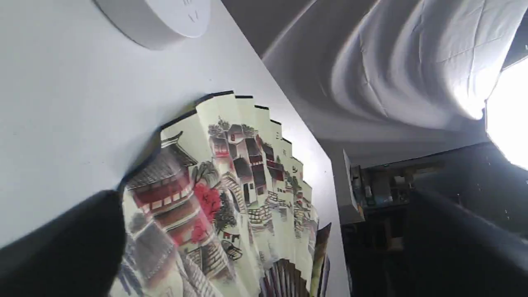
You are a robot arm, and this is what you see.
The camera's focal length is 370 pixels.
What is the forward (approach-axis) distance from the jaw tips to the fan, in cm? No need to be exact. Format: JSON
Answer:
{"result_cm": 17}
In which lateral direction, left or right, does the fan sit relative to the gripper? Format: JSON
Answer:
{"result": "left"}
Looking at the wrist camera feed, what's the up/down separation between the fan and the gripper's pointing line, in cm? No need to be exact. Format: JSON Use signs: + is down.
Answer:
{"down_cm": 12}
